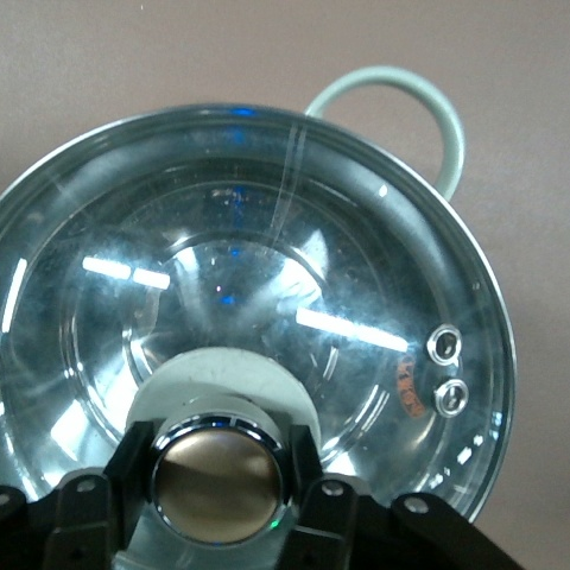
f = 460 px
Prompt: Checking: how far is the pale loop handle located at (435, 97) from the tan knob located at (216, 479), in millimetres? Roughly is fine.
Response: 274 millimetres

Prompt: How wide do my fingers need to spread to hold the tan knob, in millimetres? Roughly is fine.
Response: 37 millimetres

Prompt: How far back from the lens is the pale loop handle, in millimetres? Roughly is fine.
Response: 295 millimetres

